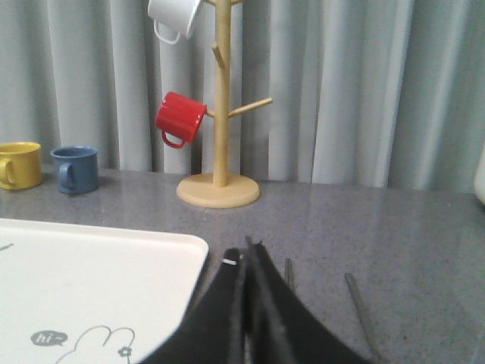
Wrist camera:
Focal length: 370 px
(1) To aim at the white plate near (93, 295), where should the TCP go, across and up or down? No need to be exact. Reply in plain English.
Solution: Translate 155 mm to the left and 182 mm down.
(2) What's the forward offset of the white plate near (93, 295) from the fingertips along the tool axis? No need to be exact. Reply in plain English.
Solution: 219 mm forward.
